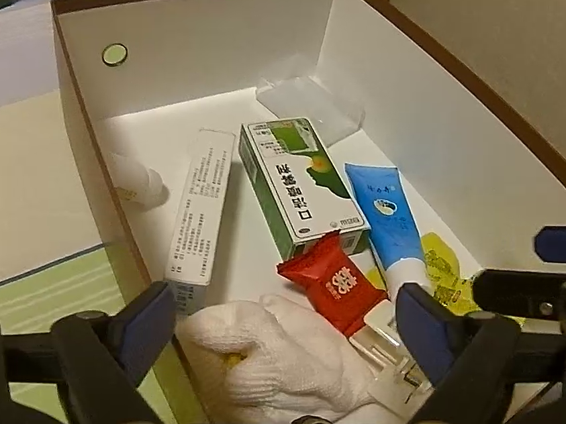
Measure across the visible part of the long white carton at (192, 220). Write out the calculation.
Real size: about 2.7 cm
Endpoints: (176, 218), (220, 226)
Apparent size = sqrt((220 - 176)^2 + (226 - 218)^2) = 45 px
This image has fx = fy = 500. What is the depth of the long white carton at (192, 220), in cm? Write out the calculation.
Depth = focal length * real size / apparent size = 500 * 2.7 / 45 = 30.0 cm
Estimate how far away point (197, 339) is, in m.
0.239
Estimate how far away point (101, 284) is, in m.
0.299
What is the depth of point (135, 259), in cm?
18.7
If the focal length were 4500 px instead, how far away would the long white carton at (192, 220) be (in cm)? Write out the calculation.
Depth = focal length * real size / apparent size = 4500 * 2.7 / 45 = 270.0 cm
